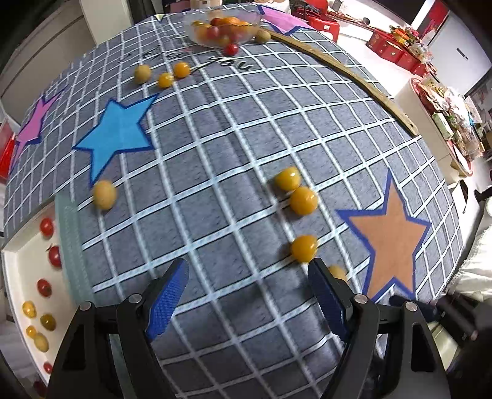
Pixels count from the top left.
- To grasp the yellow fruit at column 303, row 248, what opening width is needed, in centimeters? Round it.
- 2 centimeters
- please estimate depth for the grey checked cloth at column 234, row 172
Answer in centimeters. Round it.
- 16 centimeters
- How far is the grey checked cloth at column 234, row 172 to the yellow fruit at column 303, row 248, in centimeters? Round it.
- 8 centimeters
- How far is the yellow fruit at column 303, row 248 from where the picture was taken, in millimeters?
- 134 millimeters
